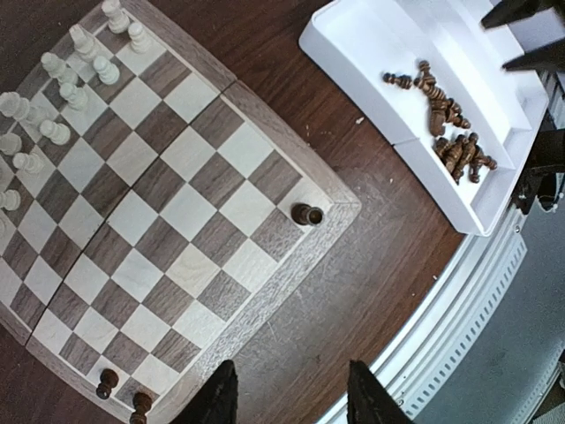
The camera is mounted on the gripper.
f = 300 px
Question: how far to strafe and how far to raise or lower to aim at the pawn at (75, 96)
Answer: left by 15.5 cm, up by 10.0 cm

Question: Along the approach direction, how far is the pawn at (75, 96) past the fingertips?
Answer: 11.8 cm

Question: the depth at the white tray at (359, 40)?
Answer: 25.1 cm

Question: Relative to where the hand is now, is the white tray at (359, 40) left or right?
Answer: right

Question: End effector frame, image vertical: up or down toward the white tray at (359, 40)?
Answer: up

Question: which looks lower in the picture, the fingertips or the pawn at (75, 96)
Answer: the fingertips

